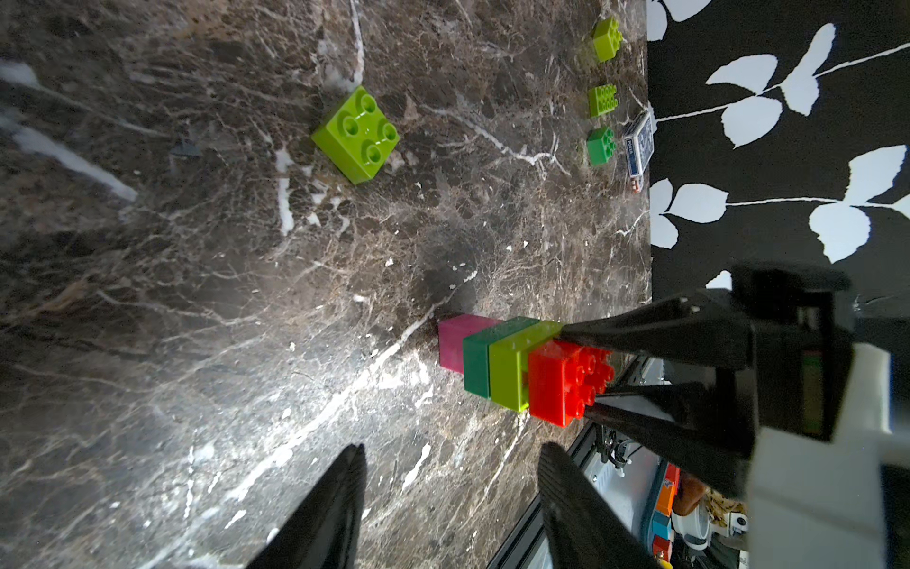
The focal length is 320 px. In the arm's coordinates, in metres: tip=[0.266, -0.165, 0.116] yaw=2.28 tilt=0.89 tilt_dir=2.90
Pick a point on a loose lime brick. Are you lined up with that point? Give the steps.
Loose lime brick: pixel (355, 133)
Going straight down, the gripper lands at: (308, 378)
Gap right in the image ≈ 0.011 m
Gap up in the image ≈ 0.116 m
Image right, in the arm's axes = (cos(yaw), sin(yaw)) = (cos(2.28), sin(2.28)) = (-0.651, 0.759)
Image up, in the arm's axes = (-sin(yaw), cos(yaw)) = (-0.759, -0.651)
Move = gap right * image right + gap up * image up = 0.011 * (-0.651, 0.759) + 0.116 * (-0.759, -0.651) = (-0.095, -0.067) m
Target = tip + move = (0.266, -0.165) + (-0.095, -0.067) = (0.171, -0.232) m
Distance to move = sqrt((-0.095)^2 + (-0.067)^2) = 0.116 m
Lined up (within 0.02 m)? 0.116 >= 0.02, so no
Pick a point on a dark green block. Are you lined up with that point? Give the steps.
Dark green block: pixel (600, 145)
Going straight down, the gripper lands at: (308, 378)
Gap right in the image ≈ 0.350 m
Gap up in the image ≈ 0.202 m
Image right, in the arm's axes = (cos(yaw), sin(yaw)) = (cos(2.28), sin(2.28)) = (-0.651, 0.759)
Image up, in the arm's axes = (-sin(yaw), cos(yaw)) = (-0.759, -0.651)
Move = gap right * image right + gap up * image up = 0.350 * (-0.651, 0.759) + 0.202 * (-0.759, -0.651) = (-0.381, 0.134) m
Target = tip + move = (0.266, -0.165) + (-0.381, 0.134) = (-0.115, -0.031) m
Distance to move = sqrt((-0.381)^2 + 0.134^2) = 0.404 m
Lined up (within 0.02 m)? 0.404 >= 0.02, so no
